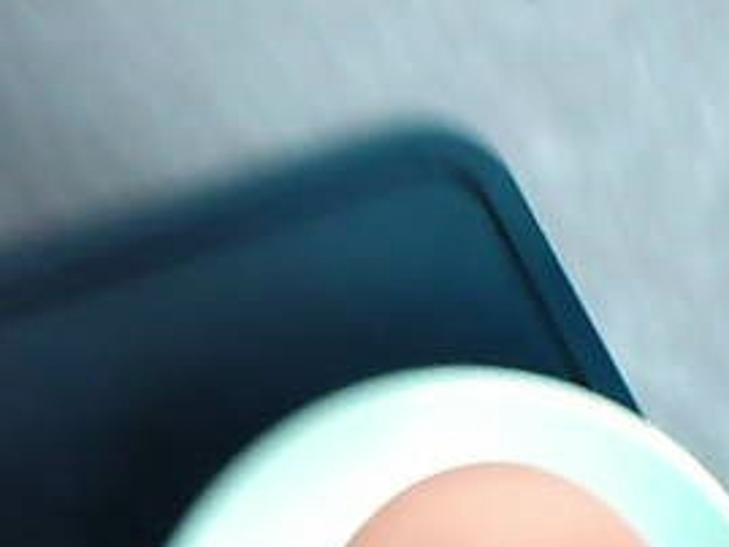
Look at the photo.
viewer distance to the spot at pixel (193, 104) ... 34.4 centimeters
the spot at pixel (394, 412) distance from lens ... 26.0 centimeters
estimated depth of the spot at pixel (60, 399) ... 29.9 centimeters
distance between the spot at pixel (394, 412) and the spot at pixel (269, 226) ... 8.7 centimeters
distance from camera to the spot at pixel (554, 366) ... 33.1 centimeters
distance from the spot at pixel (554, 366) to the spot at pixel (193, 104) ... 12.1 centimeters
